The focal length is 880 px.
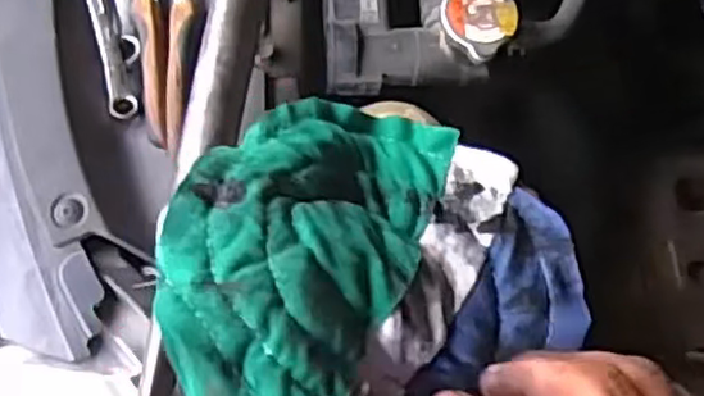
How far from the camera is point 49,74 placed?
531 mm

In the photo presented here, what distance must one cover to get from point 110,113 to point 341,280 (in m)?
0.264

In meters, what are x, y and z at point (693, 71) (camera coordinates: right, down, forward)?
(0.303, -0.114, 0.787)

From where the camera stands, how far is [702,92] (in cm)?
78.6

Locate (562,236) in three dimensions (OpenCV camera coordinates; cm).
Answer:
(8.9, 1.6, 38.1)

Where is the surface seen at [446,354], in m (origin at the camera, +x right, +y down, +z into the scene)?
(0.037, 0.062, 0.357)

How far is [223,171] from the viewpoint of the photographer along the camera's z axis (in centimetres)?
35.4

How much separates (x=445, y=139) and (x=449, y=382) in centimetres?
11.2

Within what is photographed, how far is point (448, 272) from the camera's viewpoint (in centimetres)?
36.7

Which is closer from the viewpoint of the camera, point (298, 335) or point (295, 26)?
point (298, 335)

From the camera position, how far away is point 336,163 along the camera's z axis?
1.238ft

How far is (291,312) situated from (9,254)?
0.848 ft

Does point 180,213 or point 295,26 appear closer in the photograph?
point 180,213

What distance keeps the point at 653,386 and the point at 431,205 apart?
0.122 m

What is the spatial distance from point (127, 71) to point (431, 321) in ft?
0.957

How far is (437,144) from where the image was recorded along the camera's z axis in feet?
1.323

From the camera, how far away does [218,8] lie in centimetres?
49.6

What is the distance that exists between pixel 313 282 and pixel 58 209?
237 mm

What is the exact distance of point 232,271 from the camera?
0.327 metres

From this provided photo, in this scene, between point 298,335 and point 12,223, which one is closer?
point 298,335

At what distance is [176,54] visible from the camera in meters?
0.537
